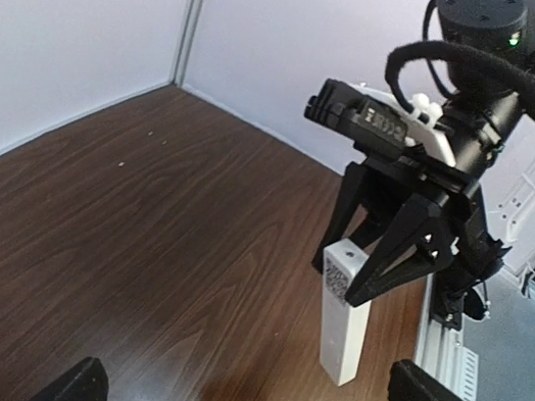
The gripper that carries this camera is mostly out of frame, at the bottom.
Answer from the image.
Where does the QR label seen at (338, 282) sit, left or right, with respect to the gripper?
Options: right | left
right
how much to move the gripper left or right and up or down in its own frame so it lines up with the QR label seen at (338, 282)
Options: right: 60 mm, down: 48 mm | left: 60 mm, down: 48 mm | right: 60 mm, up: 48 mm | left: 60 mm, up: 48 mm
right: 60 mm, down: 48 mm
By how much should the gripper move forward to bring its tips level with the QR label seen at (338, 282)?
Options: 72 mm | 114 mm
114 mm
